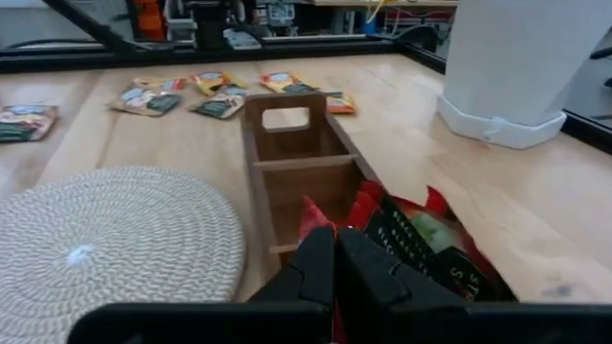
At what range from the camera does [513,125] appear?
13.33 inches

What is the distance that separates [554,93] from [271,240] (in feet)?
1.054

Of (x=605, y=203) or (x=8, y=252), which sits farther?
(x=605, y=203)

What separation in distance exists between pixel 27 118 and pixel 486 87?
47.8cm

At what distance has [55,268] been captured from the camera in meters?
0.191

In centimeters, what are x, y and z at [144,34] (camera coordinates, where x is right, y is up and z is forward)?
(-105.8, 90.1, 215.2)

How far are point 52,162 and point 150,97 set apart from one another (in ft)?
0.493

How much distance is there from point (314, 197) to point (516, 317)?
0.619 ft

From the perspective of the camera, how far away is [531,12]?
286 mm

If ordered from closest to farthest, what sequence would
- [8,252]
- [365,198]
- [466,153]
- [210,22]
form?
[365,198] → [8,252] → [466,153] → [210,22]

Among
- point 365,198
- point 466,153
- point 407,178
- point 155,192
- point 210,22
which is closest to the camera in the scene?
point 365,198

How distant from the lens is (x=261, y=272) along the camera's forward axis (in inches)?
7.94

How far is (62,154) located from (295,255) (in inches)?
12.65

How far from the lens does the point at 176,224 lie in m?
0.226

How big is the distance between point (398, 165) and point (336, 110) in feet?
0.411

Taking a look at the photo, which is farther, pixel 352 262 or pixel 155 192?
pixel 155 192

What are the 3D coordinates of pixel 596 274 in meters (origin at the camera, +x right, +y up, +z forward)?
(0.185, -0.066, 0.213)

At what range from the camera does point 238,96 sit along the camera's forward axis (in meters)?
0.421

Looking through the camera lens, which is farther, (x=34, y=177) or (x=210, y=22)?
(x=210, y=22)

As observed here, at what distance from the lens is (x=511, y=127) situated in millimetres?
340

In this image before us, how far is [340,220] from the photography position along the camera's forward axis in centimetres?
23.5

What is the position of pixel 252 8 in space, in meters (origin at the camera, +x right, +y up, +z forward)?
(-0.318, 0.969, 1.970)

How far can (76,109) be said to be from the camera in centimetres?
39.0
